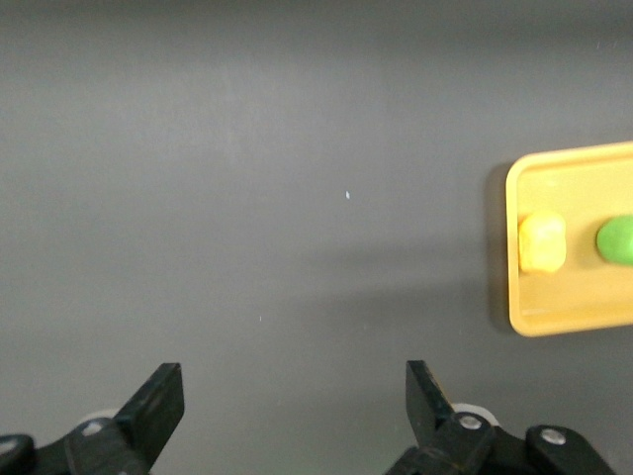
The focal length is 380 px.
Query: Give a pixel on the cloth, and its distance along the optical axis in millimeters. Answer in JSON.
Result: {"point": null, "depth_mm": null}
Query: Find the tray. Give the pixel, then the depth in millimeters. Answer in JSON.
Result: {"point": [514, 248], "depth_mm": 535}
